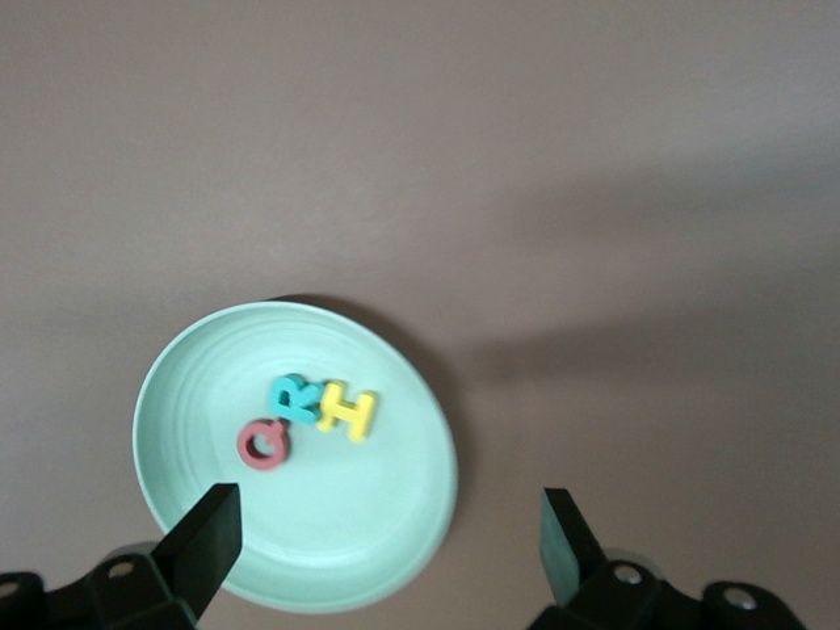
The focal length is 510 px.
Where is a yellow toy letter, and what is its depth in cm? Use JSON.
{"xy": [336, 410], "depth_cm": 30.7}
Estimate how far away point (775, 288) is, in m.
0.270
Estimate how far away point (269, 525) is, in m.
0.336
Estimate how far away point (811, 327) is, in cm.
27.2
